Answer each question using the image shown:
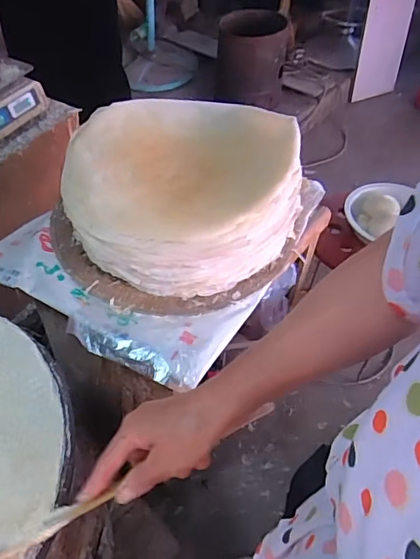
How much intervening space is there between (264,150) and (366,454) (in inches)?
23.66

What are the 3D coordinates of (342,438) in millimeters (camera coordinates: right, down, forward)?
(111, 137, 419)

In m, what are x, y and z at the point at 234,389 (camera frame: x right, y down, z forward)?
(0.018, 0.085, 0.368)

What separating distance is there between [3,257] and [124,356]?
12.21 inches

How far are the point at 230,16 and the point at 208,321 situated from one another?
166.8cm

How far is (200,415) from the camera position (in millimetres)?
368

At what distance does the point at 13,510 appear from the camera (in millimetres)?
417

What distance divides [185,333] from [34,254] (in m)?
0.307

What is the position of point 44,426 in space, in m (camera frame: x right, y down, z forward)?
(-0.172, 0.153, 0.475)

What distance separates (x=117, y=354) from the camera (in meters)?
0.701

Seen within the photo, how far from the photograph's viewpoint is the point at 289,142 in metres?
0.784

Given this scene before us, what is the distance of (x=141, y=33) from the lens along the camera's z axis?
8.188 feet

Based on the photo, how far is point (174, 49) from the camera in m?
2.486

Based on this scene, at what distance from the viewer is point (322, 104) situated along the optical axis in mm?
2368

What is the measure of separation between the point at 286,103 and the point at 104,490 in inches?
84.90

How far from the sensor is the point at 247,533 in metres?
1.175

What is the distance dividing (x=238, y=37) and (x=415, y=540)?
6.746 feet

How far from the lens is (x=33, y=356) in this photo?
527 millimetres

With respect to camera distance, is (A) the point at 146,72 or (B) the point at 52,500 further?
(A) the point at 146,72

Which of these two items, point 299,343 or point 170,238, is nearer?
point 299,343

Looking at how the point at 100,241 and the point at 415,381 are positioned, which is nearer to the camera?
the point at 415,381

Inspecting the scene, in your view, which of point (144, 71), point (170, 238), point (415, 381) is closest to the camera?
point (415, 381)

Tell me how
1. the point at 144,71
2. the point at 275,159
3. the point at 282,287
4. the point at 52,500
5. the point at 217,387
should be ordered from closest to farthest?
the point at 217,387, the point at 52,500, the point at 275,159, the point at 282,287, the point at 144,71
